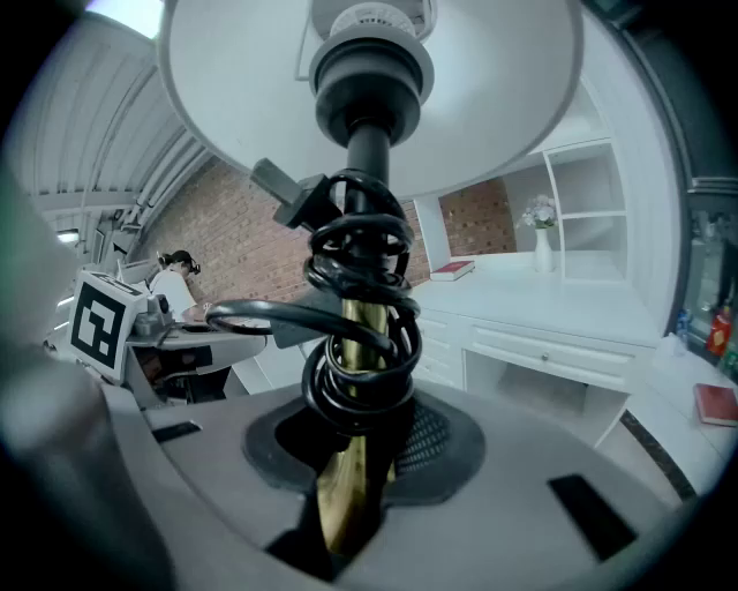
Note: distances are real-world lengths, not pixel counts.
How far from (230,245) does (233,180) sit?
0.614 meters

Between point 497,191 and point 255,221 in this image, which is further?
point 255,221

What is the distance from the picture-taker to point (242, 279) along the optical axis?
147.1 centimetres

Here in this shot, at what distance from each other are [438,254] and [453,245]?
0.272 m

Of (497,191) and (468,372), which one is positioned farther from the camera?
(497,191)

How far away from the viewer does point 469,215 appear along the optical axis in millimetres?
1159

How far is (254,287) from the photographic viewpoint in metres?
1.482

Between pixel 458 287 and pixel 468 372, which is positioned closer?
pixel 468 372

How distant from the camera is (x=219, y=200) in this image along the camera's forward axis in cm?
126.1

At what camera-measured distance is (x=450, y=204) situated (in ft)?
3.788

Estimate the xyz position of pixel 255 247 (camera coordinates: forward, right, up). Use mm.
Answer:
(1371, -1030, 402)

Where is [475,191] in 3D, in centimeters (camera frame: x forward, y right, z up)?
(110.1, 79.5, 77.0)

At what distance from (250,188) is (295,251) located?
72.8 centimetres

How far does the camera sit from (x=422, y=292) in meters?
0.894

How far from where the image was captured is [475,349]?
0.563m

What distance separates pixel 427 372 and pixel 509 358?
1.623 ft

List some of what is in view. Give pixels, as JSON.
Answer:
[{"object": "brass stem", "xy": [348, 456]}, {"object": "coiled black cord", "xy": [363, 346]}]

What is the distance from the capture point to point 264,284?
1.461 metres
